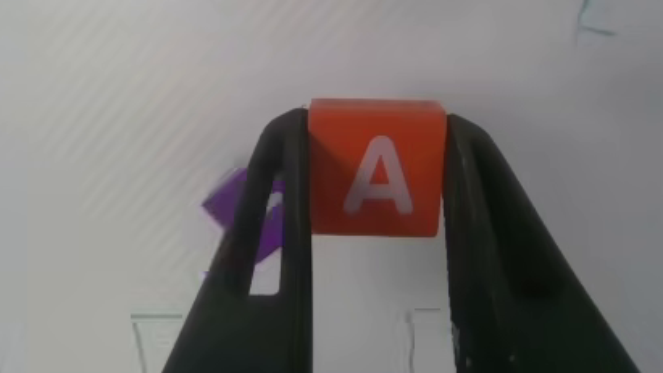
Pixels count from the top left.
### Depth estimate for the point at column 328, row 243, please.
About 20.3 centimetres from the camera.

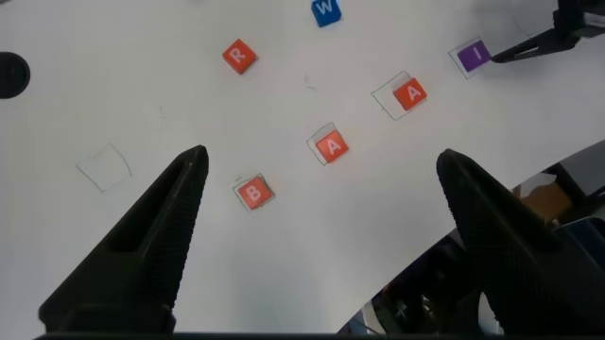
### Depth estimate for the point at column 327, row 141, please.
About 37.8 centimetres from the camera.

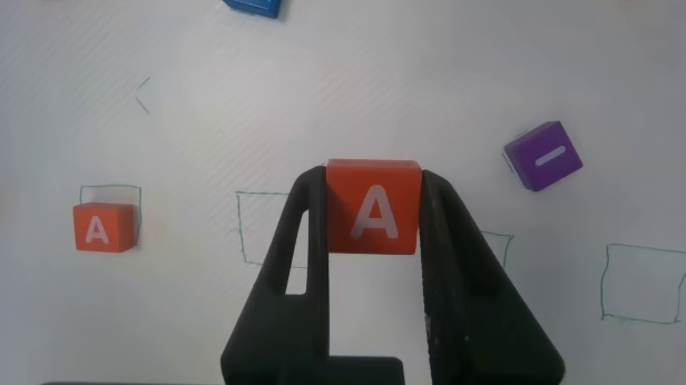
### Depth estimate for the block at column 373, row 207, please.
About 11.6 centimetres from the camera.

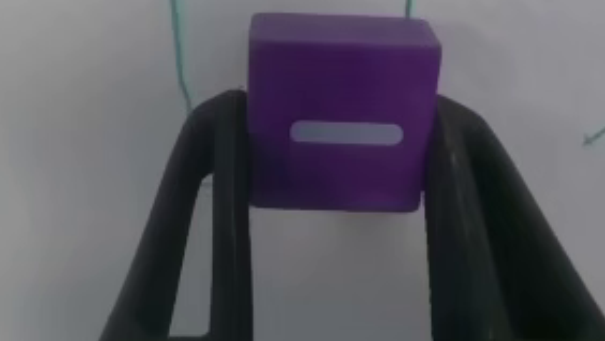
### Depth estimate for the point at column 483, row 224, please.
About 9.2 centimetres from the camera.

